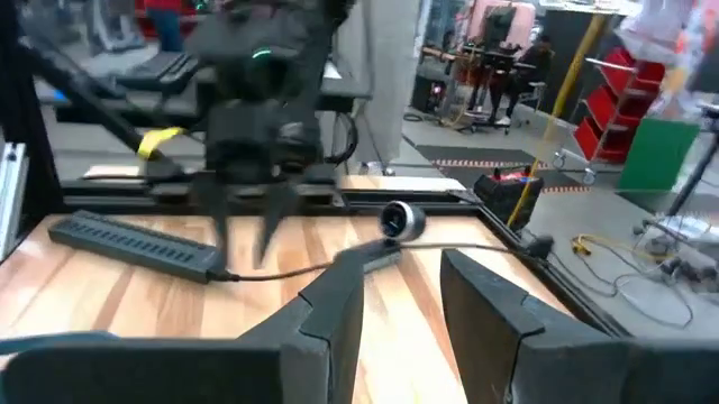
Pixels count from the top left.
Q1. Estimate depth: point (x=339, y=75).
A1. Estimated at 1081 millimeters.

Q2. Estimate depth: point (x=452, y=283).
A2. Estimated at 96 millimeters.

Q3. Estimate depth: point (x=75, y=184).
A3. Estimated at 571 millimeters.

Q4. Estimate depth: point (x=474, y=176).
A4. Estimated at 3495 millimeters.

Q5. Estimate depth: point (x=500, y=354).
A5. Estimated at 69 millimeters.

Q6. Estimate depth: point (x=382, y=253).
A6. Estimated at 544 millimeters.

